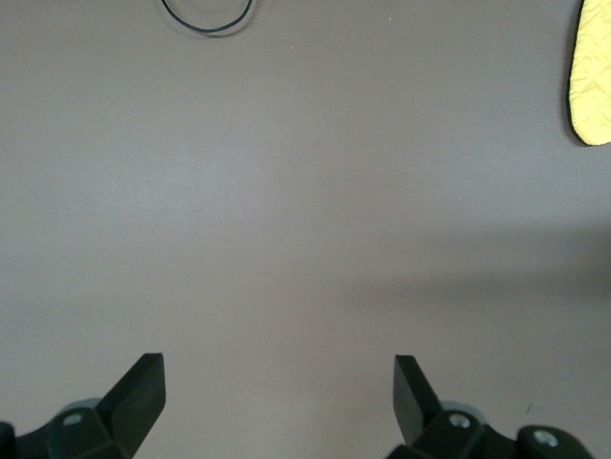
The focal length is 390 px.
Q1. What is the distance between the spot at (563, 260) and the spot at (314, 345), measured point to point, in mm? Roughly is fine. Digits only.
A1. 413

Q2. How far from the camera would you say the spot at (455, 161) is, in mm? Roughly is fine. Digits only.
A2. 600

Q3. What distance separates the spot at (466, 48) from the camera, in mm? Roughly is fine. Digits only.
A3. 590

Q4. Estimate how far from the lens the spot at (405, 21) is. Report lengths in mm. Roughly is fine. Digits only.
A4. 590

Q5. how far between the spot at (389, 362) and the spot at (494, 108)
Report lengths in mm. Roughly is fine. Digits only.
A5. 428

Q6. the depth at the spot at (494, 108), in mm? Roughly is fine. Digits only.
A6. 594

